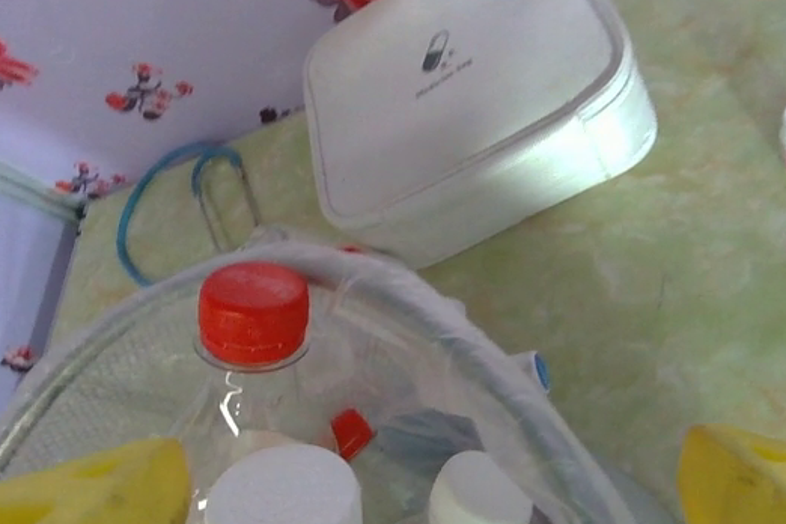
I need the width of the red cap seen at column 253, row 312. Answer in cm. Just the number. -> 2.9
